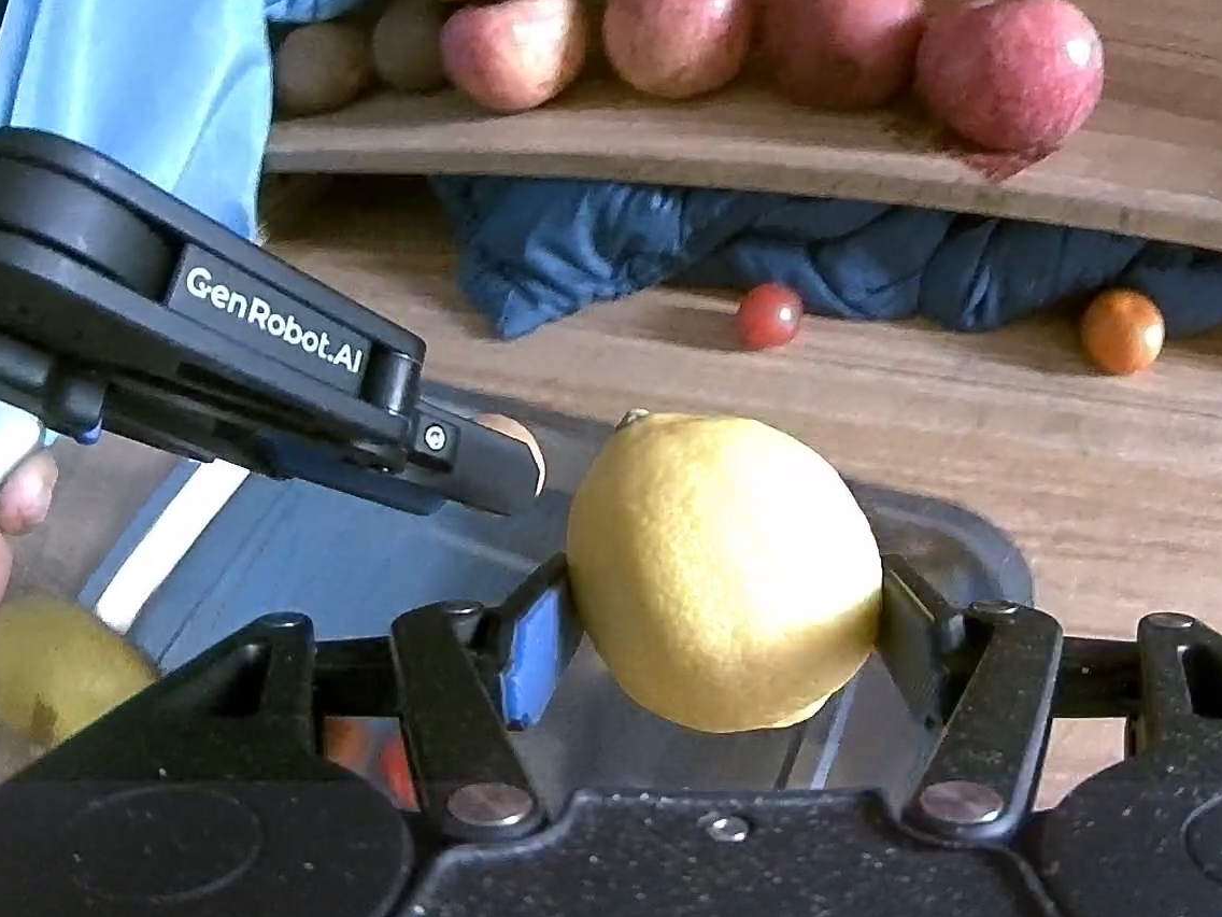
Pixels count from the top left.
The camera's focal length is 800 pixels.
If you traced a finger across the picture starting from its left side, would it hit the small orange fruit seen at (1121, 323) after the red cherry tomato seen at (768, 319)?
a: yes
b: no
a

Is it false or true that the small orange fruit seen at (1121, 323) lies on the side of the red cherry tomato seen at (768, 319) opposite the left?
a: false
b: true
b

